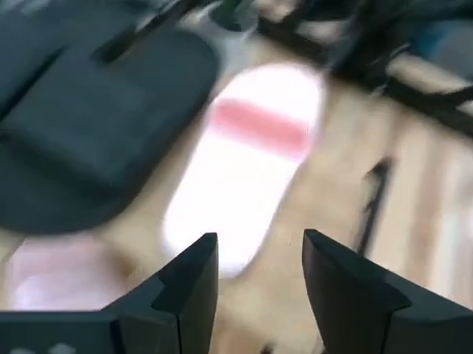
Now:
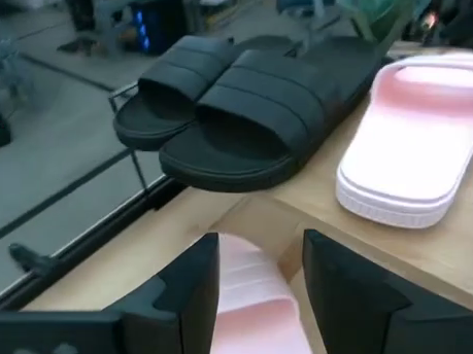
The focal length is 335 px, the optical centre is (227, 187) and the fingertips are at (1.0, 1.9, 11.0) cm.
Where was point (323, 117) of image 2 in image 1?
[149, 149]
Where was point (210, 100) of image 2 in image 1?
[18, 128]
